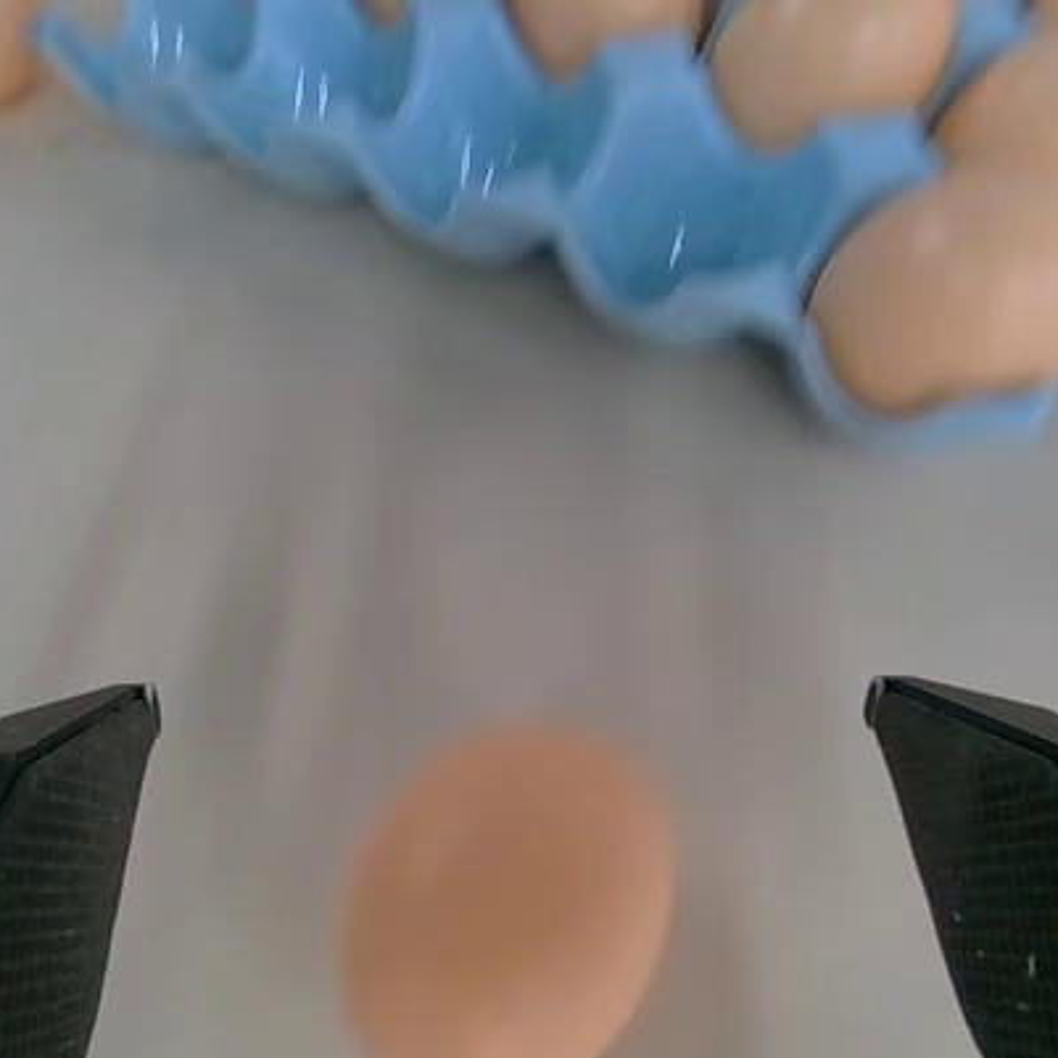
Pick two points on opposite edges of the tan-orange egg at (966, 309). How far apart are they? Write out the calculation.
Actual span ~ 3.7 cm
Edge pixels: (941, 177), (983, 392)
Span in the image = sqrt((983 - 941)**2 + (392 - 177)**2) = 219 px
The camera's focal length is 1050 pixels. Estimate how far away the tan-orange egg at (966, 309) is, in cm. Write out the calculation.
Distance = focal length * actual span / span in the image = 1050 * 3.7 / 219 = 17.7 cm
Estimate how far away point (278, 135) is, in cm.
22.3
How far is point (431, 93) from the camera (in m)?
0.202
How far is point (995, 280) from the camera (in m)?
0.170
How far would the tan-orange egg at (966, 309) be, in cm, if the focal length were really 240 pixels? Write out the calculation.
Distance = focal length * actual span / span in the image = 240 * 3.7 / 219 = 4.1 cm
